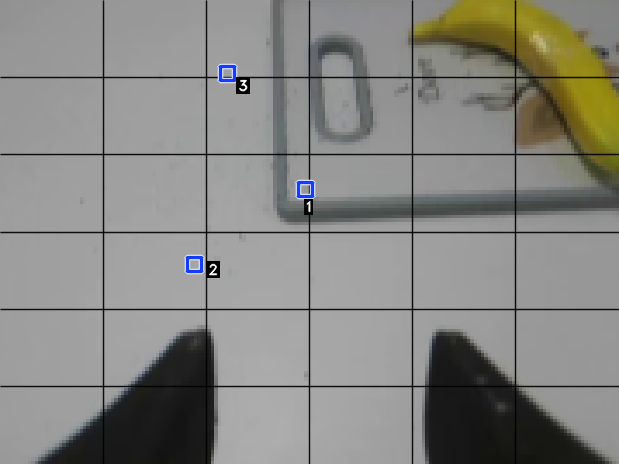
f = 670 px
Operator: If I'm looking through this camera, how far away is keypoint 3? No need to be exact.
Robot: 498 mm.
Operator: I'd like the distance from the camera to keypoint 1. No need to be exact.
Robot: 421 mm.
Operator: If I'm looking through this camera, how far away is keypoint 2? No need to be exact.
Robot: 398 mm.
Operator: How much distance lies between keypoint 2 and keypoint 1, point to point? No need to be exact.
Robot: 83 mm.
